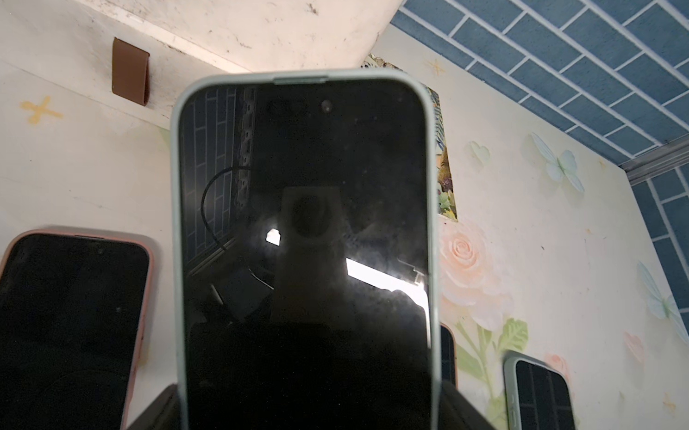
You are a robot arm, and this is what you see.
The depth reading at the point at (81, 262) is 16.6 centimeters.
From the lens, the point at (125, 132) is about 20.9 centimeters away.
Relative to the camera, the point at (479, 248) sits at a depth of 36.5 centimeters.
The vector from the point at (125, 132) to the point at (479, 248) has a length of 35.6 centimeters.
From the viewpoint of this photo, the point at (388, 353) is 8.4 centimeters away.
